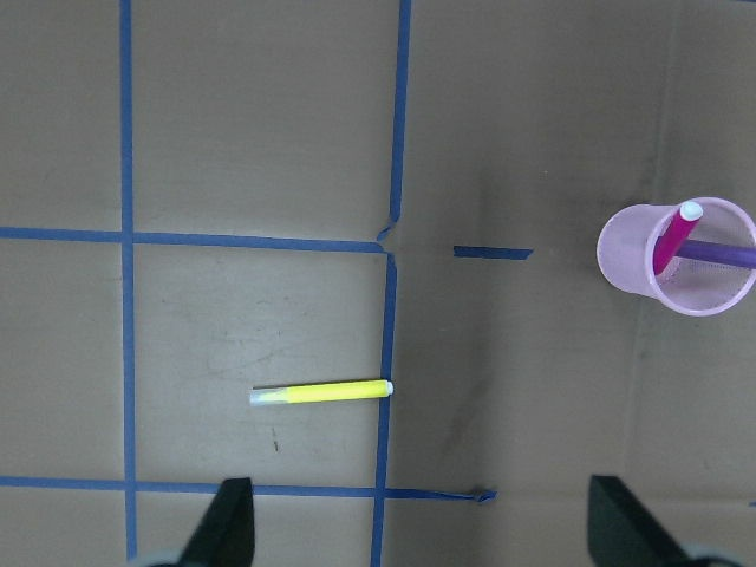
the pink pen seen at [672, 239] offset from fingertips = right: 8.2 in; up: 2.6 in; forward: 10.3 in
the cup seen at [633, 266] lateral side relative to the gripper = right
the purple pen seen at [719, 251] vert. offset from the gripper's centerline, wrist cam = up: 2.2 in
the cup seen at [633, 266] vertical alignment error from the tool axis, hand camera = up: 1.7 in
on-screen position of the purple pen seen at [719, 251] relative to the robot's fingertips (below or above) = above
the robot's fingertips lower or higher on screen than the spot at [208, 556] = higher
